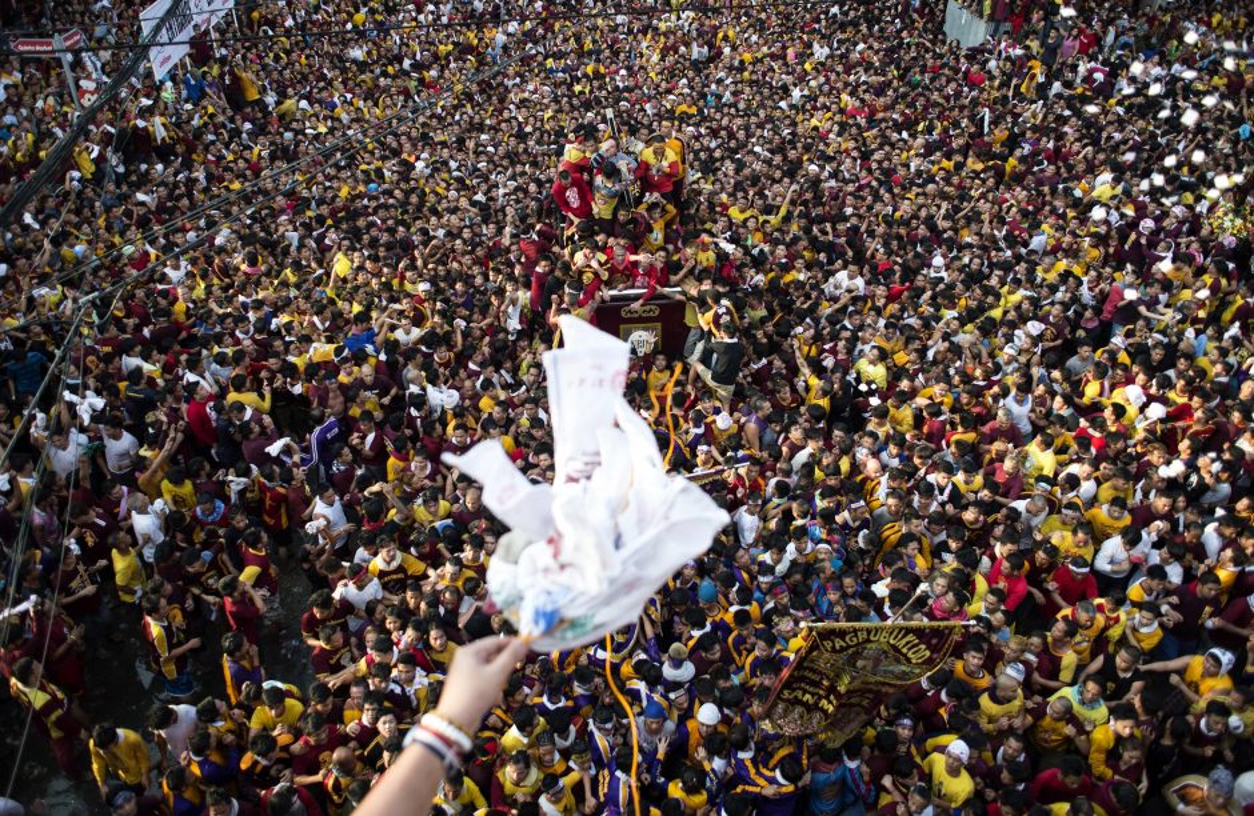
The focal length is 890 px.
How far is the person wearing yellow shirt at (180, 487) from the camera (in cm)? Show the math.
Opposite edges: (178, 466), (178, 510)
True span ≈ 35.8 cm
Apparent span = 510 - 466 = 44 px
Depth = focal length * true span / apparent span = 890 * 35.8 / 44 = 724.1 cm
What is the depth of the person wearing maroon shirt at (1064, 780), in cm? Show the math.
Opposite edges: (1029, 785), (1091, 785)
True span ≈ 34.4 cm
Apparent span = 1091 - 1029 = 62 px
Depth = focal length * true span / apparent span = 890 * 34.4 / 62 = 493.8 cm
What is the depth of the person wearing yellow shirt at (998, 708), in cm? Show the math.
Opposite edges: (1001, 672), (1001, 736)
True span ≈ 38.0 cm
Apparent span = 736 - 672 = 64 px
Depth = focal length * true span / apparent span = 890 * 38.0 / 64 = 528.4 cm
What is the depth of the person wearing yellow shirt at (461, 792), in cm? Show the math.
Opposite edges: (434, 804), (488, 804)
True span ≈ 29.3 cm
Apparent span = 488 - 434 = 54 px
Depth = focal length * true span / apparent span = 890 * 29.3 / 54 = 482.9 cm
